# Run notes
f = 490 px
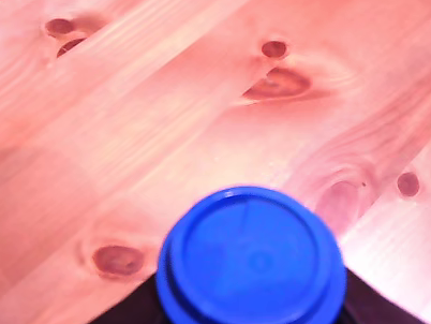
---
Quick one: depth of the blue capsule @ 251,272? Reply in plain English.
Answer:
Approximately 3.3 inches.
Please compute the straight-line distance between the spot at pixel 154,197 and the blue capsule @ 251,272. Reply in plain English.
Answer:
Best guess: 6.6 inches.
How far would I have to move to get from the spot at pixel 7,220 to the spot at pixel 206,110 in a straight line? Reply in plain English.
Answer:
~4.5 inches
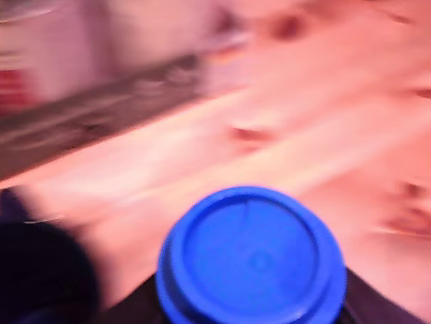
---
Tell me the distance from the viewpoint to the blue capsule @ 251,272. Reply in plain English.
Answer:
3.3 inches.
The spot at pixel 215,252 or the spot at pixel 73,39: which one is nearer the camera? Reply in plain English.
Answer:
Closer: the spot at pixel 215,252
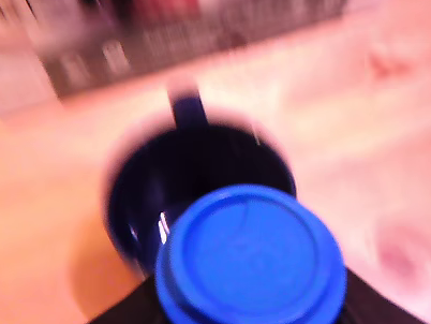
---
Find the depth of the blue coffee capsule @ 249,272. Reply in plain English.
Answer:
It's about 3.3 inches away.
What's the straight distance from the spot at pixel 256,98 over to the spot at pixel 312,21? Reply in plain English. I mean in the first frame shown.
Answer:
The distance is about 2.7 inches.
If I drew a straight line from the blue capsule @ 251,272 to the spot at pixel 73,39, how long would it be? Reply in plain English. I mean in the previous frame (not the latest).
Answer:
I get 10.0 inches.
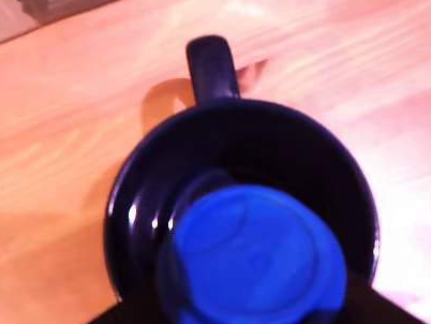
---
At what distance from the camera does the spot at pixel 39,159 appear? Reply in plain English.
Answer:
9.8 inches or so.
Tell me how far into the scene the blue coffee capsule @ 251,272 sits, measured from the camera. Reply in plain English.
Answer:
Roughly 3.2 inches.
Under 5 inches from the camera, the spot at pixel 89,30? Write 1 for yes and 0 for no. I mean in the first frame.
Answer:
0
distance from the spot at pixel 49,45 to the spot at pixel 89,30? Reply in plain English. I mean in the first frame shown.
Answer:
It comes to 1.0 inches.
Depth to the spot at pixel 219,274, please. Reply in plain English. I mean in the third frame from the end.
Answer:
I'd say 3.3 inches.
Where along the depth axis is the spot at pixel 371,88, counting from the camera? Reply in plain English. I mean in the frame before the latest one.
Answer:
Roughly 13.8 inches from the viewpoint.
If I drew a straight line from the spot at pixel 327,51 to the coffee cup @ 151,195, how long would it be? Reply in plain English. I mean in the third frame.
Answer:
roughly 7.4 inches
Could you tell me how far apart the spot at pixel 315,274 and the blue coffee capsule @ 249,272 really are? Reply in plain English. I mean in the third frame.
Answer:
My estimate is 0.4 inches.
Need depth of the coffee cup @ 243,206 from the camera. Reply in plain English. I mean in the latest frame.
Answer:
It's roughly 3.5 inches from the lens.
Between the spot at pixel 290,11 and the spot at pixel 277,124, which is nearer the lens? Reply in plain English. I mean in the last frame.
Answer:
The spot at pixel 277,124, by the look of it.
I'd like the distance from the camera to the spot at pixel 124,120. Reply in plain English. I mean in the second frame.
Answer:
Maybe 14.1 inches.
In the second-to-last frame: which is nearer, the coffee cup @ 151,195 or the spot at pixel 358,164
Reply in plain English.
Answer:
The coffee cup @ 151,195, it seems.
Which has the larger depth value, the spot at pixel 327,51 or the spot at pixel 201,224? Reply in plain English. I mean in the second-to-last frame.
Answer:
That's the spot at pixel 327,51.
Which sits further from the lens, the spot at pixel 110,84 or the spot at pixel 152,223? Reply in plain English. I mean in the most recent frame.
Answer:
I'd go with the spot at pixel 110,84.
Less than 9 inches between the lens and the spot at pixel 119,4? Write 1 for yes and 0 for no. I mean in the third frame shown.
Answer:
0
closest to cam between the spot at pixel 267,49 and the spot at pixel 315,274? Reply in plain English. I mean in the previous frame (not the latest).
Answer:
I'd say the spot at pixel 315,274.
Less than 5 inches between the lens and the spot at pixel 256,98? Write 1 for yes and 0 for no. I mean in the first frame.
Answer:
0
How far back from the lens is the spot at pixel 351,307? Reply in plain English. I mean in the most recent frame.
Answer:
3.6 inches.
